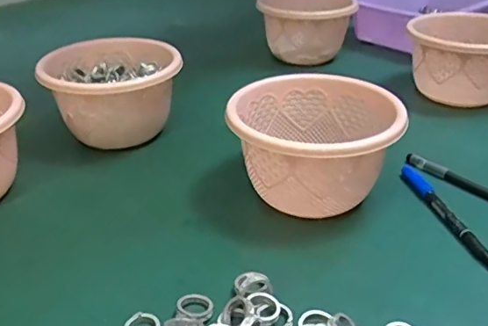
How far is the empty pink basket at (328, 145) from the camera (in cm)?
44.6
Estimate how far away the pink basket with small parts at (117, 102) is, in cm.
55.9
